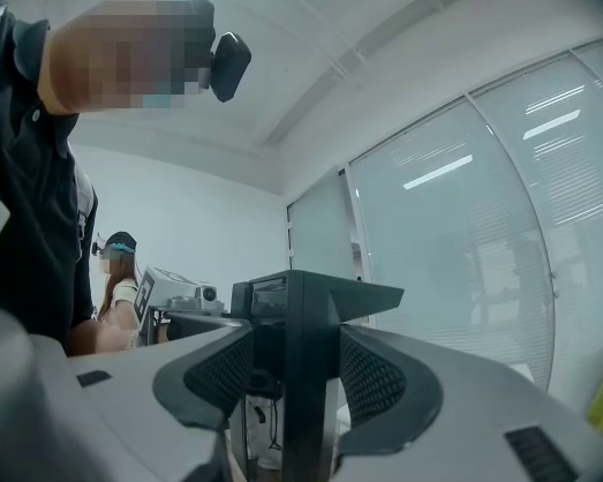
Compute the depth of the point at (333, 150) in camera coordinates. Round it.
It's 1.73 metres away.
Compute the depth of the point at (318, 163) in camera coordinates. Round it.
It's 1.88 metres away.
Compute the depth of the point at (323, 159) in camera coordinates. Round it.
It's 1.84 metres away.
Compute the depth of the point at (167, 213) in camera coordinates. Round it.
It's 1.47 metres away.
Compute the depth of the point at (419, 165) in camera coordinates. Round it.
It's 1.06 metres away.
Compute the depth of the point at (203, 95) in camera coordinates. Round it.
It's 1.67 metres away.
